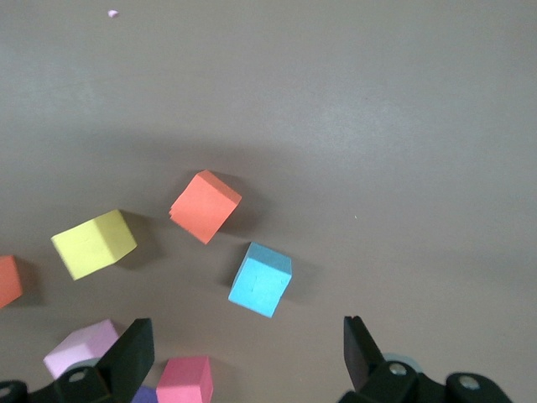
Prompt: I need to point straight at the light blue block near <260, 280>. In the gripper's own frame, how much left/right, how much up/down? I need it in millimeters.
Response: 1 millimeter to the right / 59 millimeters down.

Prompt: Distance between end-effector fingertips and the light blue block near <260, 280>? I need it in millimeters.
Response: 230 millimeters.

